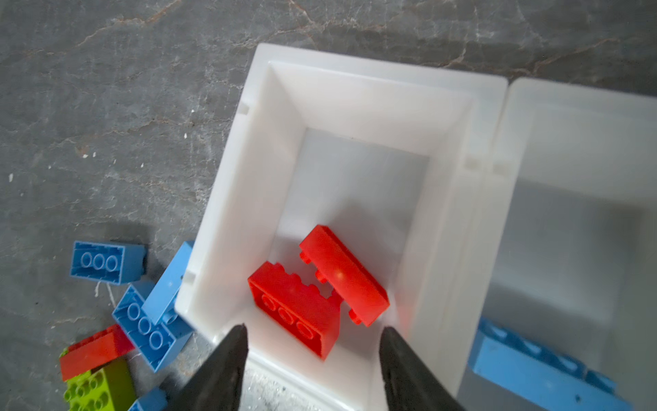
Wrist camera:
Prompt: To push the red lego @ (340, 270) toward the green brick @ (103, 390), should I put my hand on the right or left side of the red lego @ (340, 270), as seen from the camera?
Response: Right

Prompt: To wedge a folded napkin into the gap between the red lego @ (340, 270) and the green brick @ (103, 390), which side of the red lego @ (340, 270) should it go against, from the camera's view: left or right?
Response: Left

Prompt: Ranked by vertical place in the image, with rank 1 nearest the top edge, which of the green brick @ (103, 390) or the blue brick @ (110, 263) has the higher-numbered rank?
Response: The green brick

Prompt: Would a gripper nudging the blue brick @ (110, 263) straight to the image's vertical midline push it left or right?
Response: Right

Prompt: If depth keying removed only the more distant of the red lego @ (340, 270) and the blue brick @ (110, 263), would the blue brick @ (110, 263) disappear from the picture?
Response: Yes

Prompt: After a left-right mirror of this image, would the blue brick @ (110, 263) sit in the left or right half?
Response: Right

